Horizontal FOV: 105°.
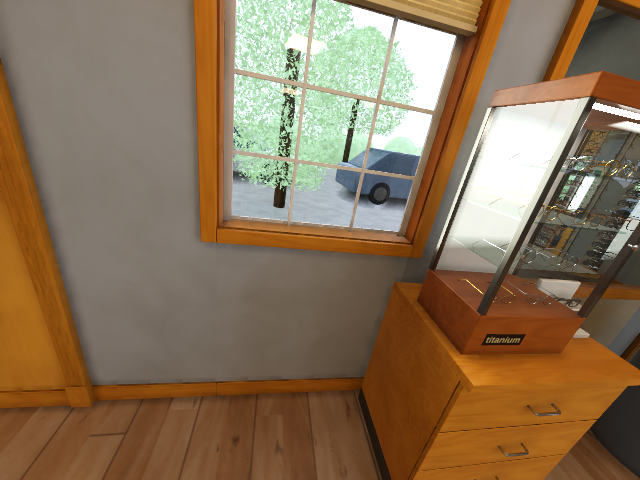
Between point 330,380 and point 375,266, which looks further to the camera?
point 330,380

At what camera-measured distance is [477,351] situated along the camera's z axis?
85.0 centimetres

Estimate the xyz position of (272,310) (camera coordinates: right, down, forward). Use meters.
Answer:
(-0.244, 0.362, 1.273)

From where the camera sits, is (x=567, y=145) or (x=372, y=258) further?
(x=372, y=258)

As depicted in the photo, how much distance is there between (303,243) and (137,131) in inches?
29.11

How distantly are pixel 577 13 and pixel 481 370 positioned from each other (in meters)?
1.330

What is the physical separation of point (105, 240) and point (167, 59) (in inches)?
28.64

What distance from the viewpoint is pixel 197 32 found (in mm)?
778

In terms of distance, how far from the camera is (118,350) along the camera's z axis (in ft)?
4.028

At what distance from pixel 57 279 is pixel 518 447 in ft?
6.582

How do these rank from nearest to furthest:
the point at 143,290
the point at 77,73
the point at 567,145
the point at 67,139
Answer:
1. the point at 567,145
2. the point at 77,73
3. the point at 67,139
4. the point at 143,290

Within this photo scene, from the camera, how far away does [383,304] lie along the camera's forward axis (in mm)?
1371

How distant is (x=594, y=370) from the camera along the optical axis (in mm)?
879

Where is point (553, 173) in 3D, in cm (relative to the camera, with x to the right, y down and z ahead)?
(57.9, -16.5, 61.4)

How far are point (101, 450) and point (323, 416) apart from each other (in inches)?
41.83

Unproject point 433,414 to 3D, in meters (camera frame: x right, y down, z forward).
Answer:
(0.409, 0.629, 0.892)

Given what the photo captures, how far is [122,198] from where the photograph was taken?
954mm

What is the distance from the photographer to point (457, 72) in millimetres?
1009

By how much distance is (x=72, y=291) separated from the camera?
3.516 ft

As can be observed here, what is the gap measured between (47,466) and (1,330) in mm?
614

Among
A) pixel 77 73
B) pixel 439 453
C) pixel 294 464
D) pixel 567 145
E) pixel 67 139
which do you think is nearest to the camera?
pixel 567 145

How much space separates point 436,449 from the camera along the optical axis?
911 mm

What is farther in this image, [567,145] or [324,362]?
[324,362]
